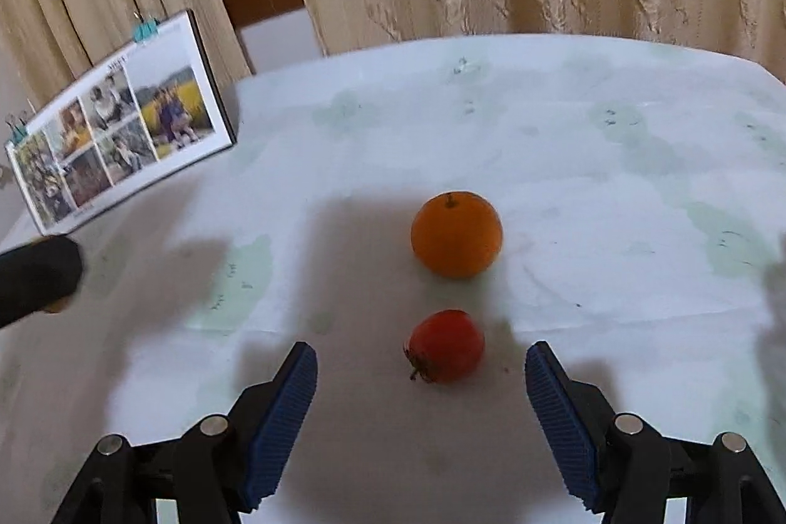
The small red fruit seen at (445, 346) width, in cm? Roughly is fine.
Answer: Approximately 3 cm.
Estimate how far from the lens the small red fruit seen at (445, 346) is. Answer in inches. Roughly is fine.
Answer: Looks like 5 in.
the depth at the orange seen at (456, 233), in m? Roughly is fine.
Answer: 0.15 m.
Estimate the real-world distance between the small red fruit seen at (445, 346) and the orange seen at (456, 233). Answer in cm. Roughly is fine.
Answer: It's about 5 cm.
